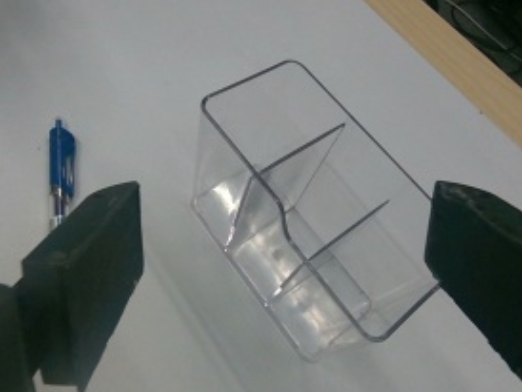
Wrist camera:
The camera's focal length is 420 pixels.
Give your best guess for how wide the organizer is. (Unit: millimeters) The organizer: about 132 millimetres.
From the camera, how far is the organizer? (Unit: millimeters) Somewhere near 276 millimetres.
